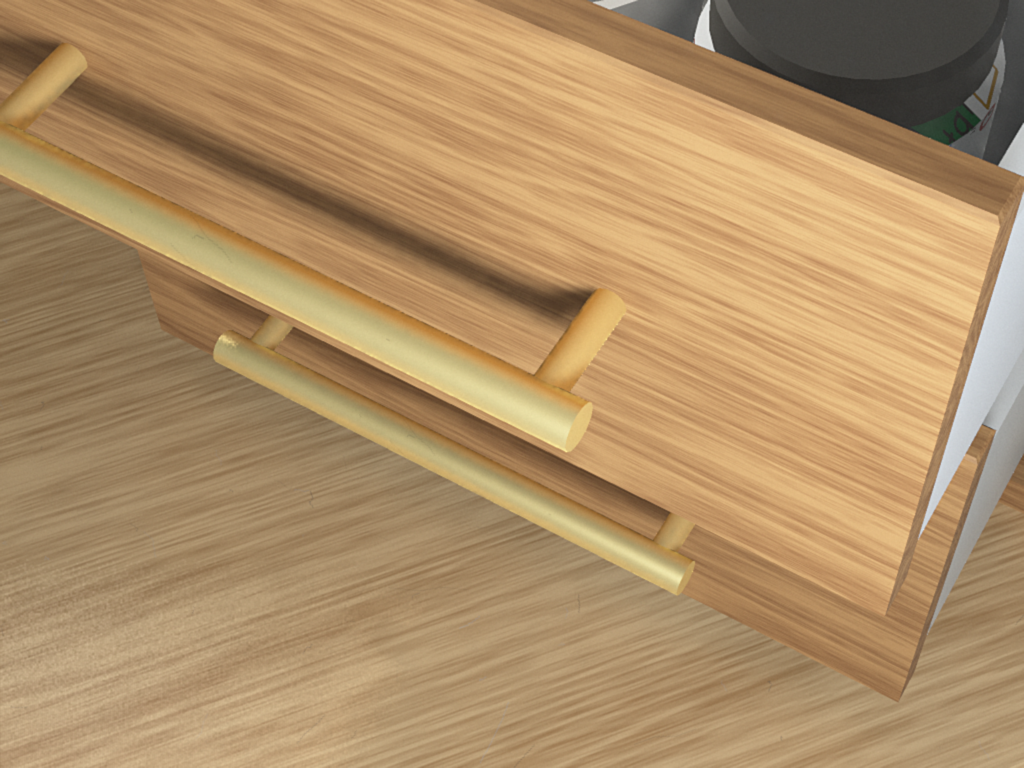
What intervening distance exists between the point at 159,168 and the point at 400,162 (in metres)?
0.085

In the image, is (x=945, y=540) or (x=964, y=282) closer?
(x=964, y=282)

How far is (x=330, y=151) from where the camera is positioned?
1.334ft

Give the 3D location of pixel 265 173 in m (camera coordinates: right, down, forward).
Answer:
(-0.056, -0.048, 0.428)

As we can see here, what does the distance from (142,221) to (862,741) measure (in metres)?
0.311

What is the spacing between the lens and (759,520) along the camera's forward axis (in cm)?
42.5

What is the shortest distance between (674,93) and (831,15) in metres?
0.060

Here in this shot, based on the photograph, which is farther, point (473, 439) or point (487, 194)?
point (473, 439)

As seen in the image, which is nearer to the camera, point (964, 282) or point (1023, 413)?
point (964, 282)

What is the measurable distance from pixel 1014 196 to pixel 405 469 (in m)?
0.372

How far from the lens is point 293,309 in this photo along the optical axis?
15.40 inches

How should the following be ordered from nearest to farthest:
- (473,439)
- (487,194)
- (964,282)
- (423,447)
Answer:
(964,282)
(487,194)
(423,447)
(473,439)

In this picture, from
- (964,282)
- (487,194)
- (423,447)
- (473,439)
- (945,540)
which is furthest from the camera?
(473,439)

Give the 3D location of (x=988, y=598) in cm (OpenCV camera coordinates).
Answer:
(15.8, 7.1, 62.7)

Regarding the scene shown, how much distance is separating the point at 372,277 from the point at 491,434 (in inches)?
6.70

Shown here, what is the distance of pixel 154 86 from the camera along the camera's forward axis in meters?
0.426

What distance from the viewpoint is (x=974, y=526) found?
58.3 centimetres

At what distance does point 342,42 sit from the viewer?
0.374 metres

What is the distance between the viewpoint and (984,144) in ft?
1.316

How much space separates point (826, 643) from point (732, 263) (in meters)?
0.254

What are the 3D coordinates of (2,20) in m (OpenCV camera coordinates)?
(-0.119, -0.085, 0.441)

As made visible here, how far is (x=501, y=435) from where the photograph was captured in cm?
59.8

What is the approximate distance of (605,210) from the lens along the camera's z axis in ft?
1.209
